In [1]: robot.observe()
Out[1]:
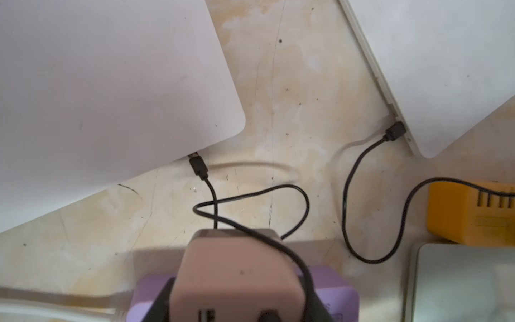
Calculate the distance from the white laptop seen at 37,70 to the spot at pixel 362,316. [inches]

11.6 inches

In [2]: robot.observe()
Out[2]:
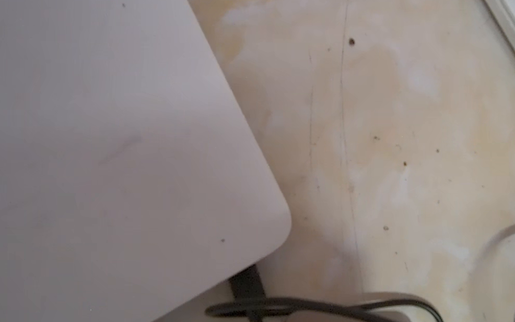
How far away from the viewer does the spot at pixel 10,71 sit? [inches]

4.5 inches

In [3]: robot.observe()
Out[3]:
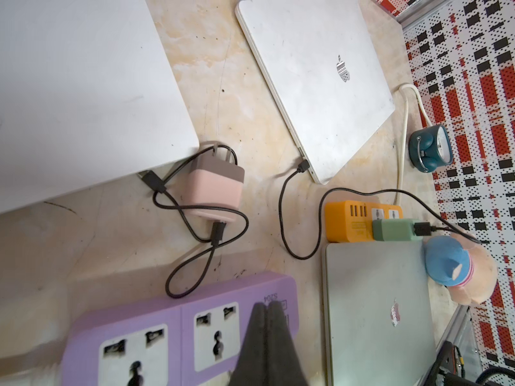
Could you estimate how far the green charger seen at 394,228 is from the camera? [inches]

10.3 inches

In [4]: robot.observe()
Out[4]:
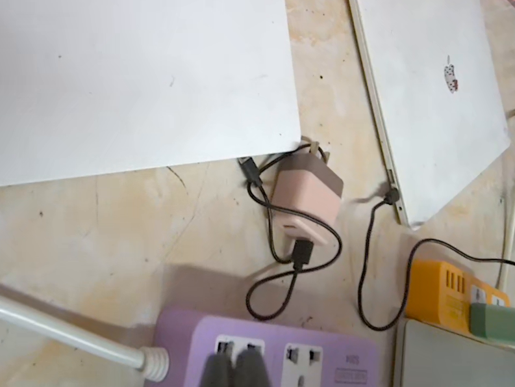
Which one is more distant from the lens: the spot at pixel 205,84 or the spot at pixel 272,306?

the spot at pixel 272,306

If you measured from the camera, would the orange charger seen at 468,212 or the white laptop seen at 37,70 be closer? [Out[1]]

the white laptop

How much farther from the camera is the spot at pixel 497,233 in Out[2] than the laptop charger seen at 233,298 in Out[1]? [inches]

2.1 inches

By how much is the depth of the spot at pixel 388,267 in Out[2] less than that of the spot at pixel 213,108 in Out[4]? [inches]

4.7 inches

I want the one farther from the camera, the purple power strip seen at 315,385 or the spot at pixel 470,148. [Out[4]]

the spot at pixel 470,148

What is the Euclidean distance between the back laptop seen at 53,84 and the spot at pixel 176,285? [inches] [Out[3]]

5.7 inches

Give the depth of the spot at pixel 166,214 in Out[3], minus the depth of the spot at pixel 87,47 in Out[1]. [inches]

1.3 inches

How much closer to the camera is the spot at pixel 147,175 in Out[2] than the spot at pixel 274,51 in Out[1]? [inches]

2.9 inches

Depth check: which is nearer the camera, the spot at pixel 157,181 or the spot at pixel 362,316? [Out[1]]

the spot at pixel 157,181

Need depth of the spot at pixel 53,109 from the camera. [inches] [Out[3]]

5.1 inches

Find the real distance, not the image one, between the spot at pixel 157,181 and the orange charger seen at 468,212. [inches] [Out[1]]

9.4 inches

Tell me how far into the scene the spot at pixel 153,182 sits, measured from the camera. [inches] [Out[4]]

9.0 inches

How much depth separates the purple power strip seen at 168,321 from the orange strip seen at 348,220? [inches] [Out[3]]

4.9 inches

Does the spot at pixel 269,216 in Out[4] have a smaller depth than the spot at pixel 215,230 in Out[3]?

no

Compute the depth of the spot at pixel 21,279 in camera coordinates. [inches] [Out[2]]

4.3 inches

